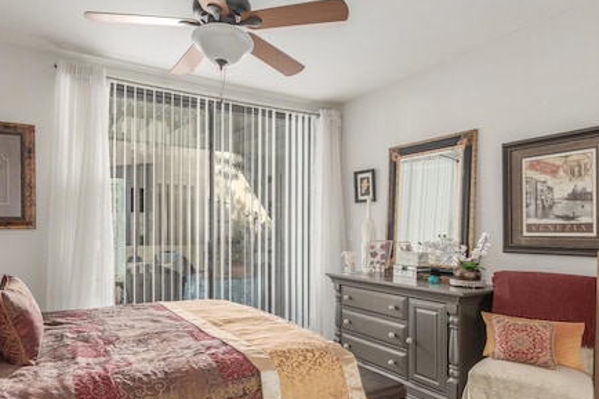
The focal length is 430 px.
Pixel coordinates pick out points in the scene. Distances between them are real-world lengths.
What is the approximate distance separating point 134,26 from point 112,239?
1.63 metres

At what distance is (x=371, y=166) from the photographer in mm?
4483

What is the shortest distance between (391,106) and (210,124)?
1752 mm

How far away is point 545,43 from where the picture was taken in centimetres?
306

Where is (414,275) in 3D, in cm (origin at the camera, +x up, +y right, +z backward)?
(-63, 93, -353)

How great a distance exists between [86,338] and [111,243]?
4.85 ft

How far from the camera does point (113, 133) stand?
3.56m

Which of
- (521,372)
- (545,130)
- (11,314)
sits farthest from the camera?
(545,130)

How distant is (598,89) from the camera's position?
110 inches

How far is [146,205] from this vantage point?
3.66 metres

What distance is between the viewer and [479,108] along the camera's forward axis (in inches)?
137

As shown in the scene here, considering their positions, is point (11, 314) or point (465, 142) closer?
point (11, 314)

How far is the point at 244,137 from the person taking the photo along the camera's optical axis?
4323mm

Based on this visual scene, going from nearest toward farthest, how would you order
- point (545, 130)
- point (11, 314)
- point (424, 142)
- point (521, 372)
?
point (11, 314) < point (521, 372) < point (545, 130) < point (424, 142)

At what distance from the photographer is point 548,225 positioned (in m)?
2.97

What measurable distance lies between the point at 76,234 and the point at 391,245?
2713 millimetres

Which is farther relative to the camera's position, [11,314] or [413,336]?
[413,336]

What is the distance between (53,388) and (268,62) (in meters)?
2.08

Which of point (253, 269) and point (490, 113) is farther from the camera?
point (253, 269)

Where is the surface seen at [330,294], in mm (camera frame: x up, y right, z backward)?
(-1049, 332, -4663)

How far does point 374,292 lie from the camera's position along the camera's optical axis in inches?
139

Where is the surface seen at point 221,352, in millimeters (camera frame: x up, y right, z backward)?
(-673, -343, -1826)

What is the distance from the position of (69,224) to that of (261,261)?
6.08 feet
